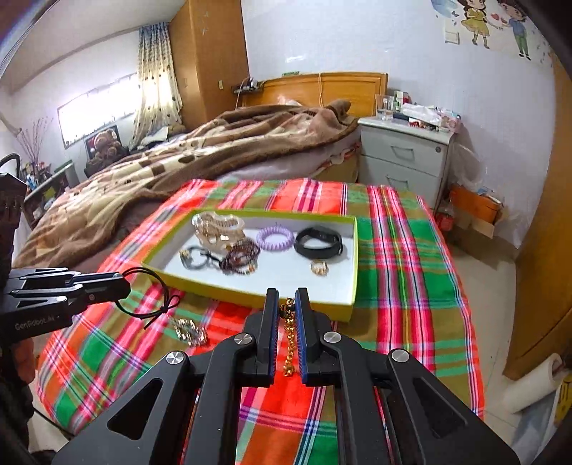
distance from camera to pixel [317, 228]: 310 millimeters.
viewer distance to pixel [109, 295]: 128 millimeters.
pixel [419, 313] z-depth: 201 millimeters.
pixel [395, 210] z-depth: 358 millimeters.
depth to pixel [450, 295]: 208 millimeters.
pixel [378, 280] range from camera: 244 millimeters.
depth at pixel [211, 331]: 215 millimeters.
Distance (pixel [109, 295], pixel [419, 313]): 298 millimeters.
